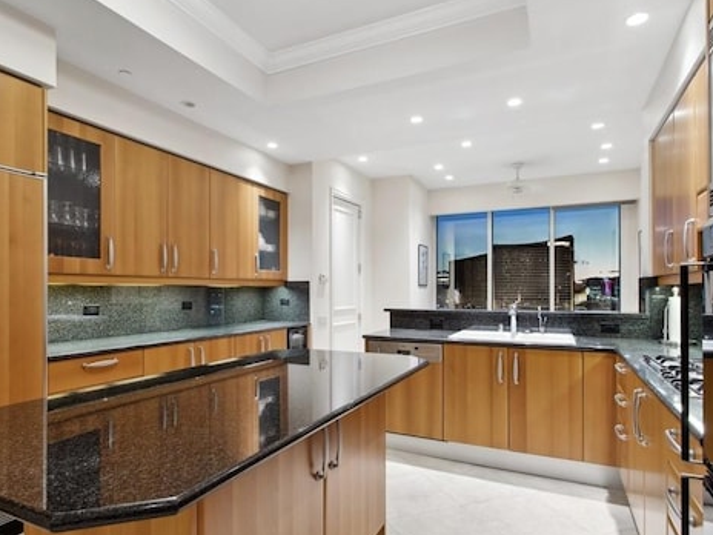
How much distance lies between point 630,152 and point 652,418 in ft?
14.1

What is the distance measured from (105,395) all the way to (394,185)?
5087 mm

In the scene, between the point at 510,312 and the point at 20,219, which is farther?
the point at 510,312

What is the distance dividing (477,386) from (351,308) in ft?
8.23

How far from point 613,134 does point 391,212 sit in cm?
265

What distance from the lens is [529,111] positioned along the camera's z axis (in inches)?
136

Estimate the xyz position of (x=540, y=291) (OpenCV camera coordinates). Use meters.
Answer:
(2.70, 0.36, 6.64)

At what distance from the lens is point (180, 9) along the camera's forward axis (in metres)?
2.48

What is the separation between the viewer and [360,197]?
5.71 meters

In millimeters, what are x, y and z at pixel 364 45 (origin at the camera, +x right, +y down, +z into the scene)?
(49, -1429, 2913)

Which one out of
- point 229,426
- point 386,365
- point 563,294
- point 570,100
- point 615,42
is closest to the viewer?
point 229,426

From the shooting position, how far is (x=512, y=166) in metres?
5.72

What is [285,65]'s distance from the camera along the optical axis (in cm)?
314

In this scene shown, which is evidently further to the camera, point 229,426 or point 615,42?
point 615,42

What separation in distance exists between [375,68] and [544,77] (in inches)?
42.3

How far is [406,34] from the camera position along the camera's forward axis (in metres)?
2.81

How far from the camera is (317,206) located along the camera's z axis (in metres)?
4.71

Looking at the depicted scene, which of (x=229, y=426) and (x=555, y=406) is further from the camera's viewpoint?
(x=555, y=406)

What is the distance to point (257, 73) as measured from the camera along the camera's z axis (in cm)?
314

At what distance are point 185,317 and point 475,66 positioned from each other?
3092 mm

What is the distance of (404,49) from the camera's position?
282cm

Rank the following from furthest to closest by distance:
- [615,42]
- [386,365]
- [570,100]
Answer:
[570,100]
[615,42]
[386,365]

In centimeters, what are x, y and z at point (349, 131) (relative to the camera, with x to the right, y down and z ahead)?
(-7, -116, 383)
